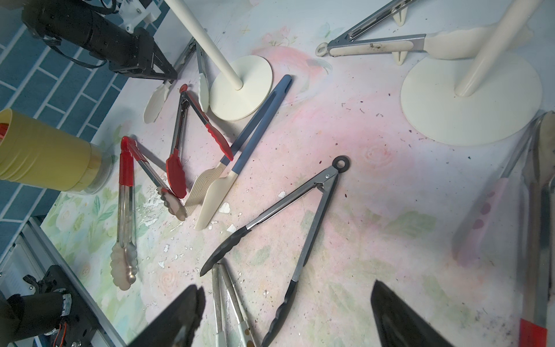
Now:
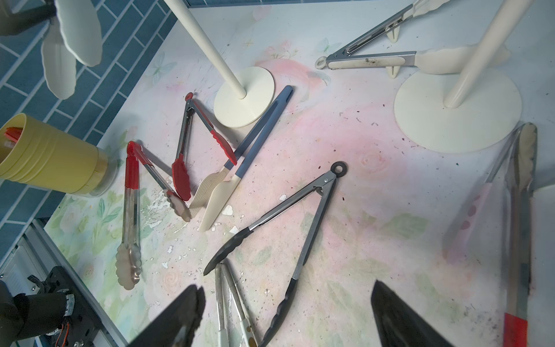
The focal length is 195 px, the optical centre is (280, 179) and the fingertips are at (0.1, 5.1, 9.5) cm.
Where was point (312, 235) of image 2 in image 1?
[312, 234]
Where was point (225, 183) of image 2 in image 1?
[221, 179]
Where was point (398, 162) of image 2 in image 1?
[405, 155]
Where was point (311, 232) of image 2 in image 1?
[312, 231]
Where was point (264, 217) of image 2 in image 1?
[262, 215]
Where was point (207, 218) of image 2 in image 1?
[203, 216]
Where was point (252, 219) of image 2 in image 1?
[250, 217]
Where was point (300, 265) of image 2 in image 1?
[300, 266]
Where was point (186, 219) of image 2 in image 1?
[181, 218]
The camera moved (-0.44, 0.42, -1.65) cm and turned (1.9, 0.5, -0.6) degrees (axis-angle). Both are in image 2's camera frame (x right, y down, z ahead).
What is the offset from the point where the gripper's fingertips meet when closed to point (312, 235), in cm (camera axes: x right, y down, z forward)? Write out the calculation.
In image 1: (312, 234)
Lens distortion: small
Without the rotation = (312, 234) rotated by (-1.9, -0.5, 0.6) degrees = (310, 241)
Parallax in y = 241 − 235 = 6 px, too small to triangulate
Depth ≈ 26.5 cm
Right of the camera ≈ 4.4 cm
Down from the camera ≈ 7.0 cm
Offset = (right, down, depth) − fingertips = (4.4, 7.0, 26.5) − (0.1, 5.1, 9.5) = (4.3, 1.9, 17.0) cm
Is that point where the fingertips would close? no
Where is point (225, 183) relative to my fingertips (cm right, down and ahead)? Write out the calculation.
In image 1: (221, 179)
Lens distortion: small
Without the rotation = (221, 179) rotated by (-1.9, -0.5, 0.6) degrees = (219, 185)
Parallax in x = 219 − 225 = -6 px, too small to triangulate
Depth ≈ 32.6 cm
Right of the camera = (x − centre x) × depth ÷ focal length = (225 − 280) × 32.6 ÷ 195 = -9.2 cm
Down from the camera = (y − centre y) × depth ÷ focal length = (183 − 179) × 32.6 ÷ 195 = 0.7 cm
Offset = (right, down, depth) − fingertips = (-9.2, 0.7, 32.6) − (0.1, 5.1, 9.5) = (-9.3, -4.4, 23.1) cm
Is that point where the fingertips would close? no
